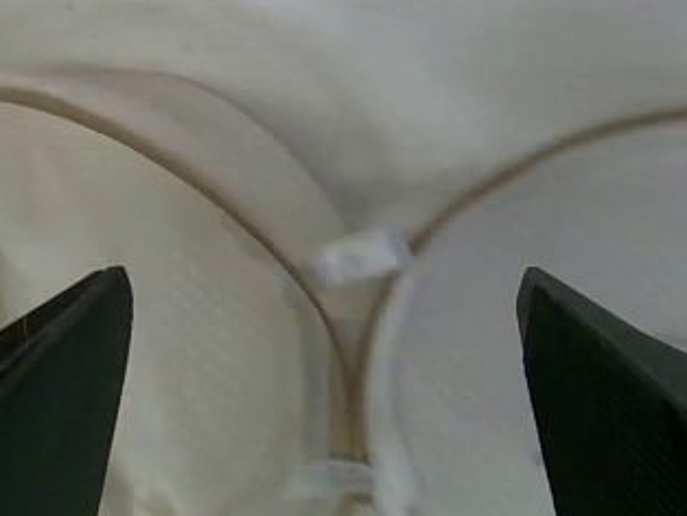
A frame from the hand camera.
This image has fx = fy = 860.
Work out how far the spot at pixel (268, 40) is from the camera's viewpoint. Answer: 23.1 cm.
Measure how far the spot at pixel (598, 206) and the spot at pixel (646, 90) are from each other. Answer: 3.1 cm.
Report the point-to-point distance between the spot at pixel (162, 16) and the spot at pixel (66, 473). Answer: 15.9 cm.
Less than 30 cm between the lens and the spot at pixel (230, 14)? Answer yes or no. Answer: Yes.
